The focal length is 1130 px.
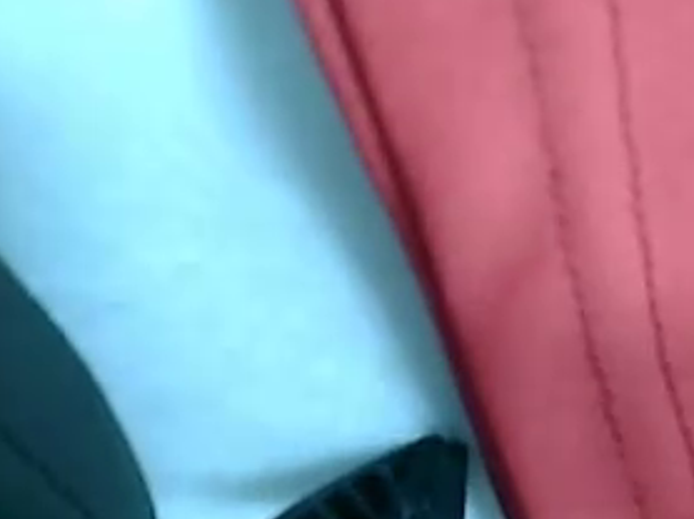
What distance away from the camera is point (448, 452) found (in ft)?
0.367

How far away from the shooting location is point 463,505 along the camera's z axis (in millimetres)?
113

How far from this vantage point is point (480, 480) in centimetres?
11.3

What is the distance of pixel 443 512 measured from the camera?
0.364 ft

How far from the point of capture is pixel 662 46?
9.4 centimetres

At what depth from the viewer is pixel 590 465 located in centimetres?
11.1

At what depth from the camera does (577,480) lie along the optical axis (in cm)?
11.1

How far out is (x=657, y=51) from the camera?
9.4cm

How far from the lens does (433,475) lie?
4.32 inches
